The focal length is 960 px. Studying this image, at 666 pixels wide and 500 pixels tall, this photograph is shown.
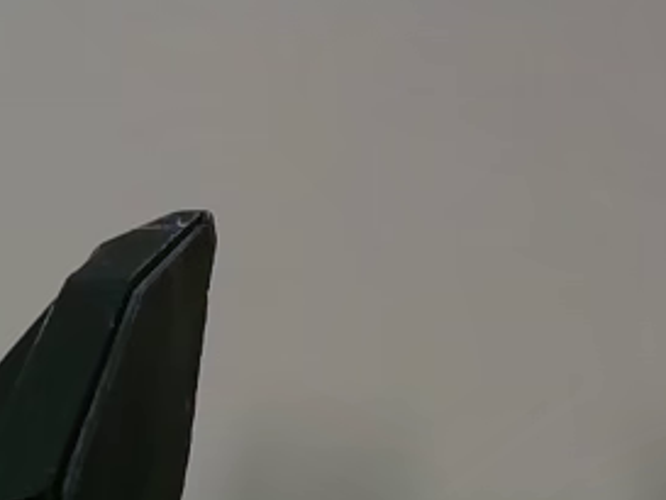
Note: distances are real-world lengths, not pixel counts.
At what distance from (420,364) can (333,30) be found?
13.4 centimetres

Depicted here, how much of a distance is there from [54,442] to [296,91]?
0.200 m

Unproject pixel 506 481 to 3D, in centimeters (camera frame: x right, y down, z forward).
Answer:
(3.3, 4.4, 18.5)

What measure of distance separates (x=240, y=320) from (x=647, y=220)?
0.363 ft

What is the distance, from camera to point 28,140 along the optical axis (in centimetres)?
24.5

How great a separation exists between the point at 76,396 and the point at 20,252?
138 mm

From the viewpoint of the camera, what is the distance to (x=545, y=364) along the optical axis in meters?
0.207

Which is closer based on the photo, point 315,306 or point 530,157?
point 315,306

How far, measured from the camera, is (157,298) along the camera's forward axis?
10.4cm

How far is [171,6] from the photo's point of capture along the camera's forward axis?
30.0 cm

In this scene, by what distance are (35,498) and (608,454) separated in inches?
5.46

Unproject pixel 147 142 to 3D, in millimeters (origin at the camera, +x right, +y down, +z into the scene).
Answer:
(-47, -28, 249)

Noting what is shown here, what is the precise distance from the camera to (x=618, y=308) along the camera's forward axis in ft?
0.726

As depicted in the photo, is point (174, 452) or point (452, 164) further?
point (452, 164)

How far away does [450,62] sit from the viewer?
293mm

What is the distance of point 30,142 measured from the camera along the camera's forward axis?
0.245 metres

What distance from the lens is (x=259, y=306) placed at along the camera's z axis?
21.2cm

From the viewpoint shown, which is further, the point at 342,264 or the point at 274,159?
the point at 274,159

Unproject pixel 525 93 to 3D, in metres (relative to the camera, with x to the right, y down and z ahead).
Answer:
(0.058, -0.047, 0.284)

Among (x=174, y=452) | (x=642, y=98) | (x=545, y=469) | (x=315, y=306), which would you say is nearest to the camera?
(x=174, y=452)

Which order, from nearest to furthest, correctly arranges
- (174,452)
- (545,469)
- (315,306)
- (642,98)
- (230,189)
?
(174,452), (545,469), (315,306), (230,189), (642,98)

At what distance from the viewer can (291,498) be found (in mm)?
179

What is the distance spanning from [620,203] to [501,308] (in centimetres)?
5.6
